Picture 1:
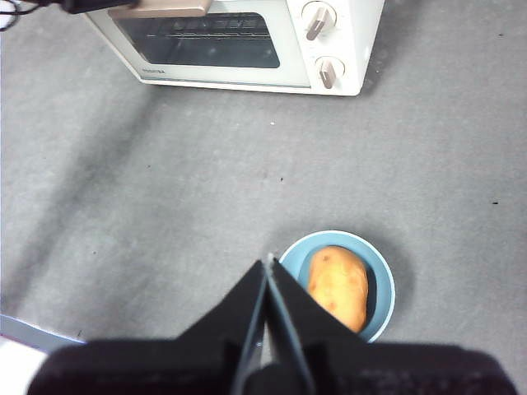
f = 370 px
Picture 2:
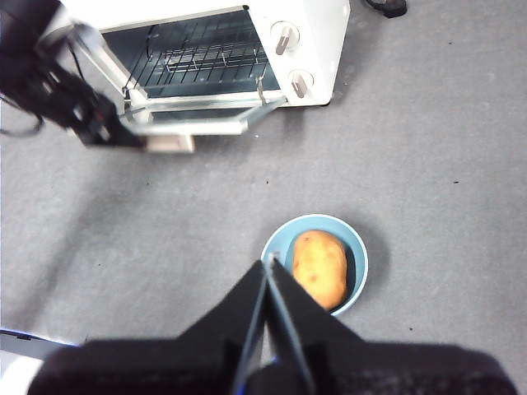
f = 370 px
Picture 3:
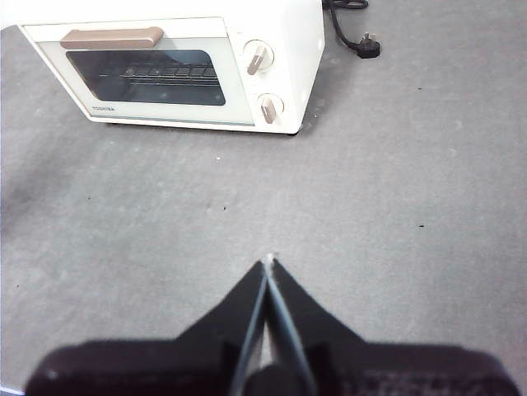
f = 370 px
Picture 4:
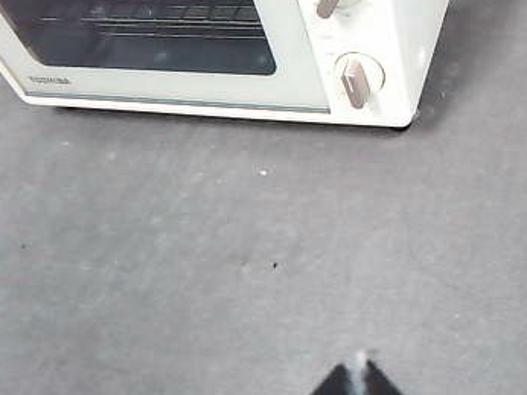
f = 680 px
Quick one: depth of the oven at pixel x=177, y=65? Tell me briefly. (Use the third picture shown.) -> About 48.3 centimeters.
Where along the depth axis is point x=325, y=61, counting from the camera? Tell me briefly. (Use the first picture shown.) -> Estimated at 43.9 centimeters.
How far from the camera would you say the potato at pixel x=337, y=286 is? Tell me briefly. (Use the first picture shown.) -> About 36.3 centimeters from the camera.
